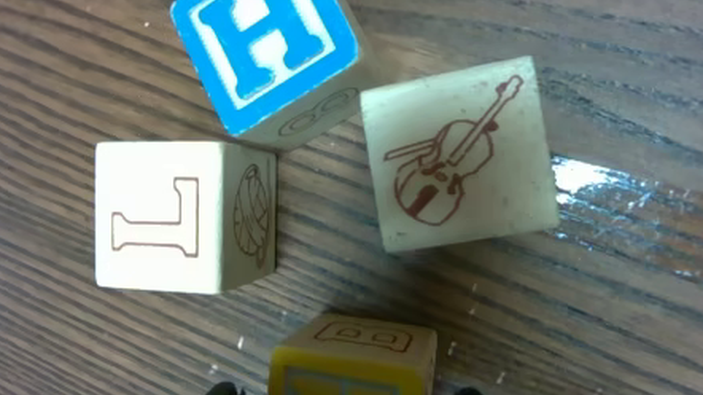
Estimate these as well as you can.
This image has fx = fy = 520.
What's the distance from my viewpoint to the spot at pixel (137, 169) (centimetres)?
Roughly 10.5 cm from the viewpoint.
Let me check the distance from the spot at pixel (2, 241) to the spot at pixel (137, 169). [centimetres]
They're about 7.7 cm apart.
how far away is the spot at pixel (344, 276) from the camera in this shot
[centimetres]
12.6 cm, roughly.
How far does the spot at pixel (404, 287) sit from the spot at pixel (393, 182) (centimetres)?
About 3.9 cm, straight-line.
Need to know the nearer one: the spot at pixel (2, 241) or the spot at pixel (404, 287).
The spot at pixel (404, 287) is in front.
Is distance camera to the spot at pixel (393, 182) smaller than 7 cm?
No
Along the viewing direction, how far away is the spot at pixel (121, 175) (centimetres)?
Around 10.6 cm.
